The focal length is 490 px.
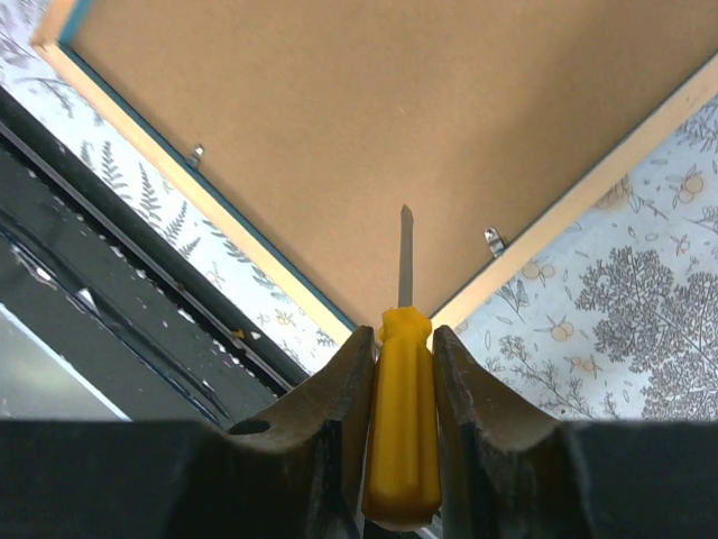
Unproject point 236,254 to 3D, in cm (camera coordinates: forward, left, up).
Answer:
(36.7, 8.9, 1.1)

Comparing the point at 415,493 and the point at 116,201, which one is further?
the point at 116,201

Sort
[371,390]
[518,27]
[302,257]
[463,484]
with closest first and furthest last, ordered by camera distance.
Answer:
[463,484] → [371,390] → [518,27] → [302,257]

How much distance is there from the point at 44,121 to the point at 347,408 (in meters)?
0.401

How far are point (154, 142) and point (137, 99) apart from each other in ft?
0.110

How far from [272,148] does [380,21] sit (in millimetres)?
104

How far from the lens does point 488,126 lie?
283 mm

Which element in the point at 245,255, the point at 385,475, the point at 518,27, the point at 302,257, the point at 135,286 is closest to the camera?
the point at 385,475

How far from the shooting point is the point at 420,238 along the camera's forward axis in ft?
1.027

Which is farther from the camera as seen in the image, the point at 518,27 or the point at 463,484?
the point at 518,27

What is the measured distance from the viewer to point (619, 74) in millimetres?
255

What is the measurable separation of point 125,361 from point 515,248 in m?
0.328

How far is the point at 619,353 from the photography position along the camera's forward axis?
303 mm

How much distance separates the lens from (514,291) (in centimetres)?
31.3

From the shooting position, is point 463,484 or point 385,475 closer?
point 463,484

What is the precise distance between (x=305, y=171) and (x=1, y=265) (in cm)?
28.8

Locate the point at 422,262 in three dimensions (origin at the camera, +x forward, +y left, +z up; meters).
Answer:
(0.317, -0.042, 0.005)

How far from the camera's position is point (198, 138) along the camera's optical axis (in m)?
0.340

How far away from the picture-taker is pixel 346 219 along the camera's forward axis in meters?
0.324

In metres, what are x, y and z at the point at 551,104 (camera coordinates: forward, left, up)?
(0.269, -0.111, 0.094)

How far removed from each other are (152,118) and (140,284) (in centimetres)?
12.9

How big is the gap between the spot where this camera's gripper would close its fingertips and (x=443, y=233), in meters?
0.170

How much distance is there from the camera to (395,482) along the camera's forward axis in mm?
97

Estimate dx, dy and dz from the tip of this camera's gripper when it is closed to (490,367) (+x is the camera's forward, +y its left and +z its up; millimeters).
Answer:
(183, -79, -49)

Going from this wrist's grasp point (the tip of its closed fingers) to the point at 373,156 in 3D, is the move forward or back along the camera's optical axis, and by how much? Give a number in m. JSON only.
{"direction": "forward", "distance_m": 0.159}

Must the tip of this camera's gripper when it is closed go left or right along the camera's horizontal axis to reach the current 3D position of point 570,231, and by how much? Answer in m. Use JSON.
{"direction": "right", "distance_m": 0.119}

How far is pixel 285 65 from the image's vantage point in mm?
309
